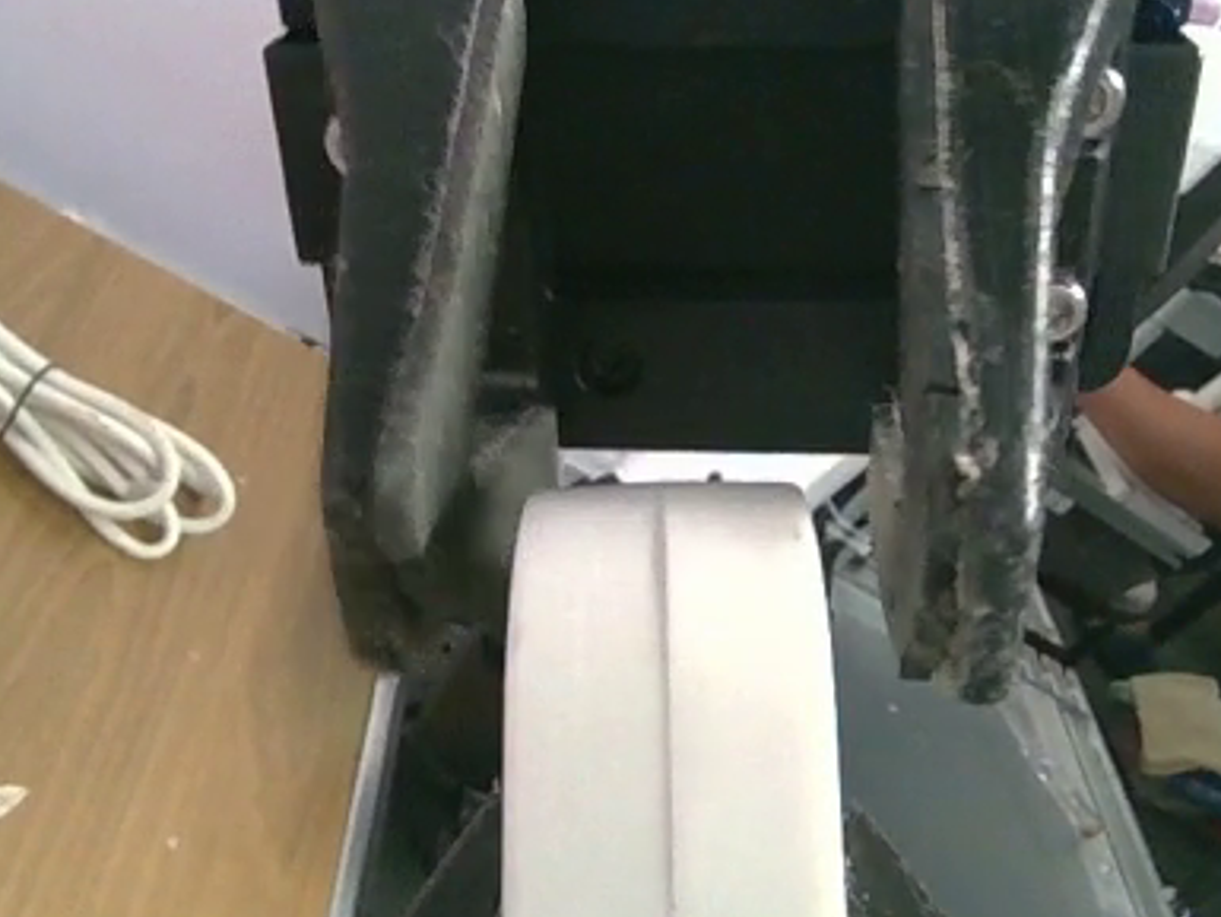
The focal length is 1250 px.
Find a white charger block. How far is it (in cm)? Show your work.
Location: (673, 880)
Endpoints: (505, 831), (838, 831)
Apparent span = 838 - 505 = 333 px
True span ≈ 1.6 cm
Distance from the camera = focal length · true span / apparent span = 1250 · 1.6 / 333 = 6.0 cm
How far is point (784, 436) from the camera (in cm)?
15.1
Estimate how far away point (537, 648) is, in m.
0.064
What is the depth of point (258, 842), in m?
0.459
